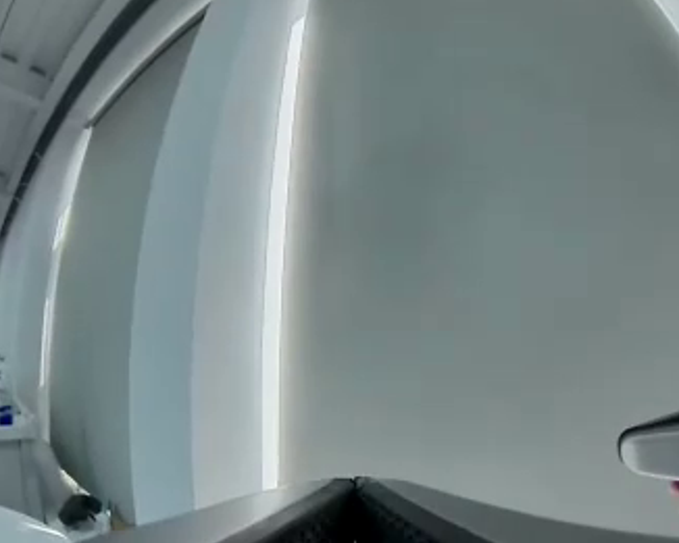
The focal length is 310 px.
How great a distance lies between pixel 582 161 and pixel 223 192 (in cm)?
55.7

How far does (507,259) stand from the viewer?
0.40 m

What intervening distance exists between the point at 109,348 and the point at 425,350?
1110 mm

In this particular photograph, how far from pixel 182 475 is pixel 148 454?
98mm

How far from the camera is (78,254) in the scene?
1364 mm

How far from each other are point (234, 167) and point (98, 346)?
0.98m

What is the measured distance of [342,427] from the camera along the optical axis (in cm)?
44.4

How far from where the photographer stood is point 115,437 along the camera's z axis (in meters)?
0.86

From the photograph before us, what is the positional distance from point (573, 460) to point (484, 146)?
459mm

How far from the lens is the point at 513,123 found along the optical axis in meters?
0.44

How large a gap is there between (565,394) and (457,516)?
0.36 meters

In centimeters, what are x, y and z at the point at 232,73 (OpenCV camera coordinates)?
(-21.1, -39.7, 58.0)

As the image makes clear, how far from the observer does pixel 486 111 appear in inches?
18.49

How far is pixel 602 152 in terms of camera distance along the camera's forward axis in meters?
0.36

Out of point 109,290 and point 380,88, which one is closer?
point 380,88

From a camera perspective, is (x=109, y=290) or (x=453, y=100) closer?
(x=453, y=100)

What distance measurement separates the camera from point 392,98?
0.57 m

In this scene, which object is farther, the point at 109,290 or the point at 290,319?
the point at 109,290

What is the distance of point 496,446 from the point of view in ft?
1.09

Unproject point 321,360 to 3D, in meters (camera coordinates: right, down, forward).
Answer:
(-0.030, 0.144, 0.495)

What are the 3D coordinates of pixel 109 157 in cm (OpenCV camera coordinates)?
(-116.4, -62.1, 141.8)

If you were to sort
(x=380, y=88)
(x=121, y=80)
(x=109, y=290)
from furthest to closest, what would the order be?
1. (x=121, y=80)
2. (x=109, y=290)
3. (x=380, y=88)

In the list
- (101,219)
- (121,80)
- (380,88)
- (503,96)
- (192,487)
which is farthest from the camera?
(121,80)
